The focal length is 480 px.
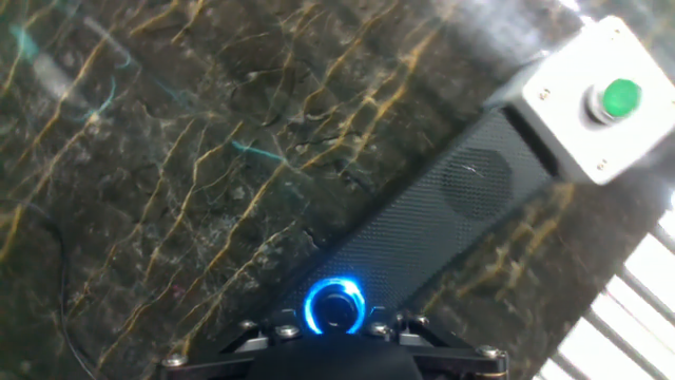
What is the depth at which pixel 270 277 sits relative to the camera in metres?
0.336

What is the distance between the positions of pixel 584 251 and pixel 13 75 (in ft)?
1.353

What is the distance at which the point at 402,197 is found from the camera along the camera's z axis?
27.9cm

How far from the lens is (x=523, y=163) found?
0.281 metres

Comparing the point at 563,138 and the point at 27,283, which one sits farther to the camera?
the point at 27,283

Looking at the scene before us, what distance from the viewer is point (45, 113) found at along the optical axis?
1.054ft

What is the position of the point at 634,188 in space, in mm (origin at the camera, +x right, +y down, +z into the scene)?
(210, 2, 342)

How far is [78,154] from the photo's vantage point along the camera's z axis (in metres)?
0.325

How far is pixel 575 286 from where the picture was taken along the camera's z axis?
345mm

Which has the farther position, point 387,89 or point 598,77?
point 387,89

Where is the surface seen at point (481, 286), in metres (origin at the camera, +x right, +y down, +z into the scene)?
(0.101, 0.072, 0.342)

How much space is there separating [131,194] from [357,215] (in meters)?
0.156

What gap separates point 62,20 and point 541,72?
30.4cm

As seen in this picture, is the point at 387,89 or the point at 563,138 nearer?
the point at 563,138

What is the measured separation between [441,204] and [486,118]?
5.6 cm

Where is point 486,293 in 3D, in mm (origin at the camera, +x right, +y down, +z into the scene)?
(105, 78, 342)

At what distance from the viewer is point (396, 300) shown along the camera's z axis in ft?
0.933

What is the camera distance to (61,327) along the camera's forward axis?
332mm

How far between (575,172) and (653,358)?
0.182 meters

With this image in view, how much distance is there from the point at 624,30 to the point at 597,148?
66mm

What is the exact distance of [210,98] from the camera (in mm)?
326
